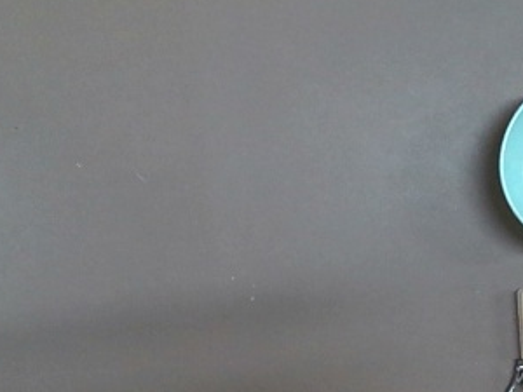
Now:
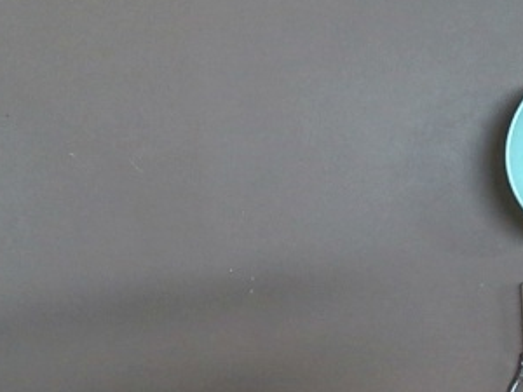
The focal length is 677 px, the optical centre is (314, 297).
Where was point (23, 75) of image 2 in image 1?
[32, 89]
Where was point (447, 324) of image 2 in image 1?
[444, 331]
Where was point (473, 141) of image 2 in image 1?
[468, 153]
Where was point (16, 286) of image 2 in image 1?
[23, 293]
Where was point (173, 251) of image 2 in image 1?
[176, 259]
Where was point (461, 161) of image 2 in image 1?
[456, 171]
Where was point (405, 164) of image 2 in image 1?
[402, 175]
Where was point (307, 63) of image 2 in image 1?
[307, 77]
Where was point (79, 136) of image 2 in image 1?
[85, 148]
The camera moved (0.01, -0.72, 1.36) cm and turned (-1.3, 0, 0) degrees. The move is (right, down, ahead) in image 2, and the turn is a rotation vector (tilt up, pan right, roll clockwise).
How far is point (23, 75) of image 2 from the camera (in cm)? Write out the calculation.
Match in image 1: (32, 89)
Lens distortion: small
Without the rotation = (32, 89) rotated by (1.3, 0, 0) degrees = (30, 72)
Parallax in x = 30 - 23 = 7 px, too small to triangulate
Depth ≈ 55.5 cm
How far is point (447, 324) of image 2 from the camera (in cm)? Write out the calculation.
Match in image 1: (444, 331)
Lens distortion: small
Without the rotation = (444, 331) rotated by (1.3, 0, 0) degrees = (444, 316)
Parallax in y = 316 - 324 = -8 px, too small to triangulate
Depth ≈ 56.5 cm
